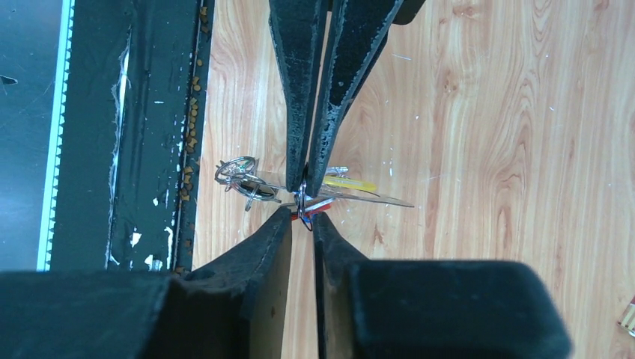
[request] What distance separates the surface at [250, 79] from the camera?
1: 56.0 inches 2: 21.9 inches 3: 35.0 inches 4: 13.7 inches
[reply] 4
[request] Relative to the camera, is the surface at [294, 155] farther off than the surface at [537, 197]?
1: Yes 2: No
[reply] 2
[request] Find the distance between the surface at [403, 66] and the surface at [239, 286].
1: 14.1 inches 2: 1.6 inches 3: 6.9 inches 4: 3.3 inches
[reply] 1
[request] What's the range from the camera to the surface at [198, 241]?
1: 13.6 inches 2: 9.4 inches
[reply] 1
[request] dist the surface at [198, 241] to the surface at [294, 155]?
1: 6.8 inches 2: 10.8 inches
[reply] 2
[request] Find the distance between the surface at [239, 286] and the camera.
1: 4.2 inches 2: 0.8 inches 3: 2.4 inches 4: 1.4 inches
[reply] 3
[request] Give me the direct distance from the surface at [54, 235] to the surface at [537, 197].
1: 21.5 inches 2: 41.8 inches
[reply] 1
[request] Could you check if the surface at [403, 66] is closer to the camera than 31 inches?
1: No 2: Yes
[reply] 2
